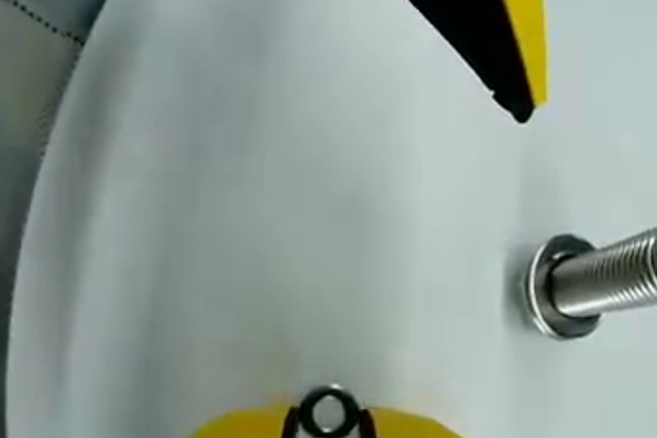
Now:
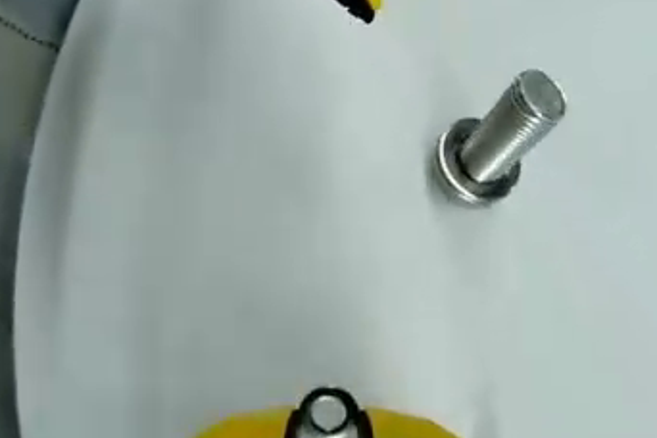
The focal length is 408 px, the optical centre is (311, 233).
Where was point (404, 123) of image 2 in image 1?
[487, 219]
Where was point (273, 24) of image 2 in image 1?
[344, 63]
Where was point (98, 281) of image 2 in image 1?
[103, 358]
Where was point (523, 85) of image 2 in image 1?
out of view
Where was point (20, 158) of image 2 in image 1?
[23, 177]
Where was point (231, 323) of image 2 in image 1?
hidden
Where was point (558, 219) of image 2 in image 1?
[624, 345]
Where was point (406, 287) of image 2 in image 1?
[460, 416]
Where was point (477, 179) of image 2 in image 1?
[562, 310]
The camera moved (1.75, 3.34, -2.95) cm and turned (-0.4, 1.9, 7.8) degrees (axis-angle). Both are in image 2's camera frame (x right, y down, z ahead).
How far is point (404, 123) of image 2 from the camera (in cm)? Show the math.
Match in image 1: (487, 219)
Lens distortion: too large to triangulate
Estimated depth ≈ 17.0 cm
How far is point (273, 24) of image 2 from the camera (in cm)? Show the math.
Match in image 1: (344, 63)
Lens distortion: too large to triangulate
Estimated depth ≈ 18.4 cm
